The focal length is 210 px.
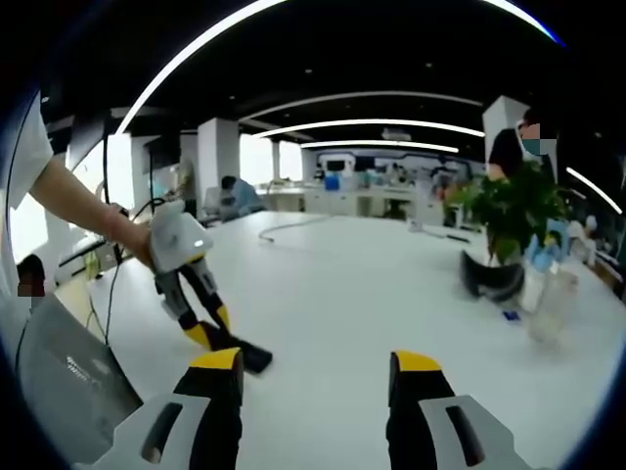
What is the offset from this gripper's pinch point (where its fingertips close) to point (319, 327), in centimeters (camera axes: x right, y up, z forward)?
(-0.2, -6.4, 18.7)

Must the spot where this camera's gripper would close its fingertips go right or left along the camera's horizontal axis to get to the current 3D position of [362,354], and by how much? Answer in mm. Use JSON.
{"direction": "right", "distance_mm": 56}

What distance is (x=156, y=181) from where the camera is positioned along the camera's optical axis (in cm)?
150.9

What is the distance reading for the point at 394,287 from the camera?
1.379ft

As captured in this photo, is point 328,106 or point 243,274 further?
point 328,106

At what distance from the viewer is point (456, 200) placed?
47.3cm

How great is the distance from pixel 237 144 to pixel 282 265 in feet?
12.187

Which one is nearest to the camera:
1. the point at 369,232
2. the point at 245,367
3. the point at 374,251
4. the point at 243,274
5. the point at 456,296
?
the point at 245,367

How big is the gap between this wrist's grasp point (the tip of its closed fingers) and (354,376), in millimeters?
143

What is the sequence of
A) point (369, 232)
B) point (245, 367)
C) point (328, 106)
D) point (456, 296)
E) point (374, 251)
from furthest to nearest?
1. point (328, 106)
2. point (369, 232)
3. point (374, 251)
4. point (456, 296)
5. point (245, 367)

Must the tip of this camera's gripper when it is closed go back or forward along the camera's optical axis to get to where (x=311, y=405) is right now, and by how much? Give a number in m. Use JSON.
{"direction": "forward", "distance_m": 0.057}

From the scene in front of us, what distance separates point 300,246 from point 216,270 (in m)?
0.282

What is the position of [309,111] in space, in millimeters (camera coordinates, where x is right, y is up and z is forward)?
(-80, 2769, 3392)

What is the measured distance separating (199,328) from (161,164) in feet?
5.974

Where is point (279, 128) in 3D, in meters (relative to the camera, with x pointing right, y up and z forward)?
(-0.775, 2.785, 4.041)

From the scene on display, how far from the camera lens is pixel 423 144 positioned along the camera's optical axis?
409.8cm

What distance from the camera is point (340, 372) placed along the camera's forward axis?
0.230 meters

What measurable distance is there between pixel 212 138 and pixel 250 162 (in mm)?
1357

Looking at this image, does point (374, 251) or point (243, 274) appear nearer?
point (243, 274)

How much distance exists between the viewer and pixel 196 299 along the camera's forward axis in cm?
38.1

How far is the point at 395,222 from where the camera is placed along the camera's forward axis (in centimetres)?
99.6

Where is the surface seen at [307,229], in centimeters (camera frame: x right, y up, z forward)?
(-2.5, 9.5, 87.4)

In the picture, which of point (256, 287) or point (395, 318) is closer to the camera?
point (395, 318)

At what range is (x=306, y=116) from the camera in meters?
3.654

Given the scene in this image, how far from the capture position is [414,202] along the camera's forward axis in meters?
2.310

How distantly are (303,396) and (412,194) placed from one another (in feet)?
9.012

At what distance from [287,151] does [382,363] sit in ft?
16.839
